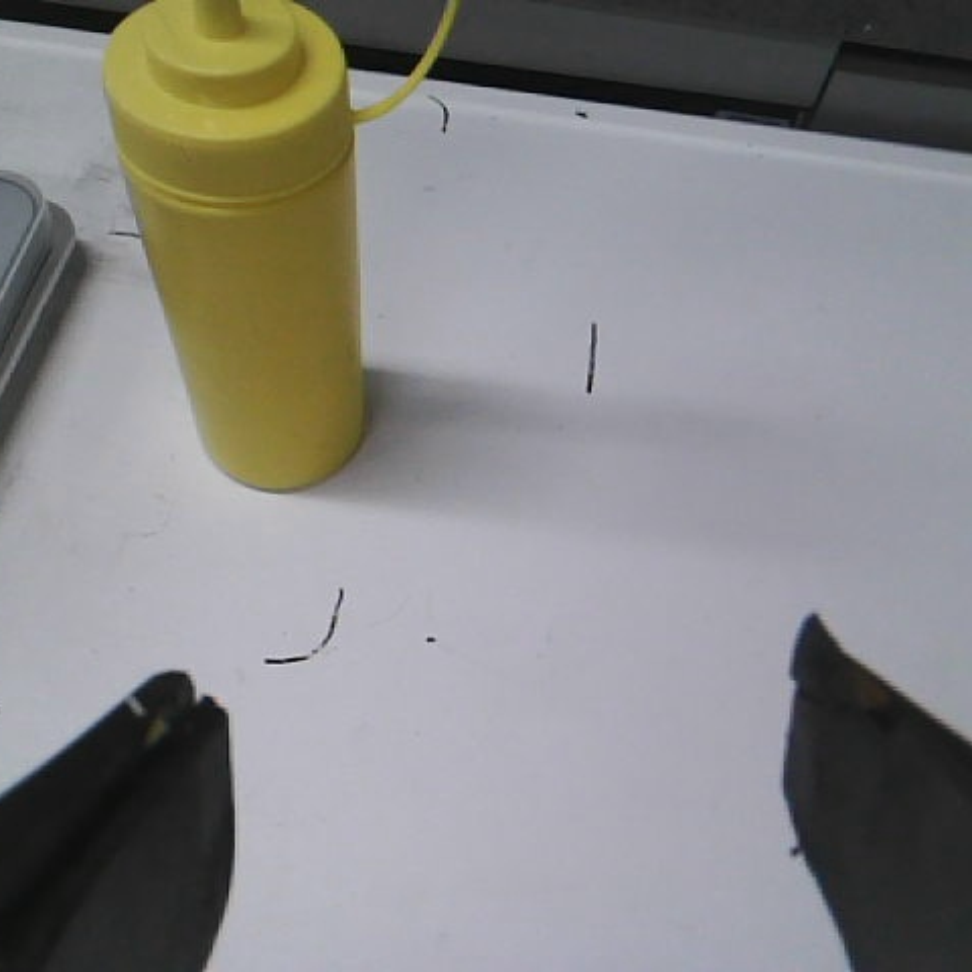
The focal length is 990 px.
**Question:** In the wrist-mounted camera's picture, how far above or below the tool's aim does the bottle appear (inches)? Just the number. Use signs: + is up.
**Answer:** 2.5

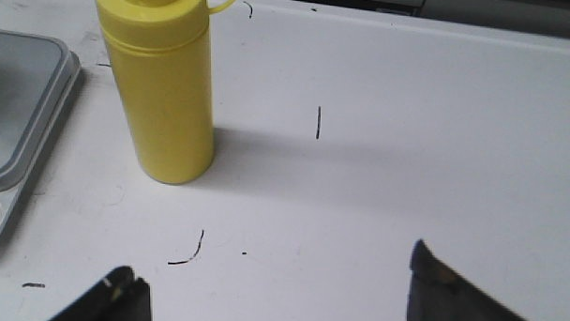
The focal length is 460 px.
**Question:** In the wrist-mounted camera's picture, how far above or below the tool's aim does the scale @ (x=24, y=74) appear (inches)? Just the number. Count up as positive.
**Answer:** 0.4

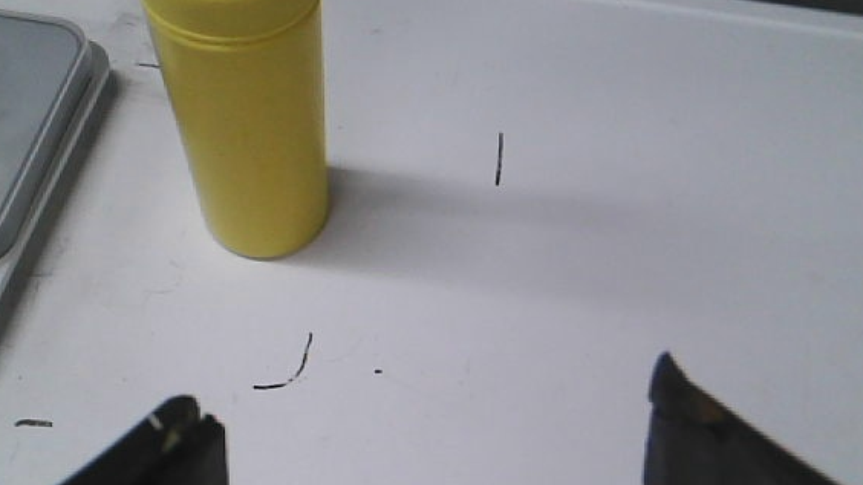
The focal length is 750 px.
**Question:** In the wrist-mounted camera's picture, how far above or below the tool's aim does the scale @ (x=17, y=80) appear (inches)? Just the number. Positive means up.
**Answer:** 0.5

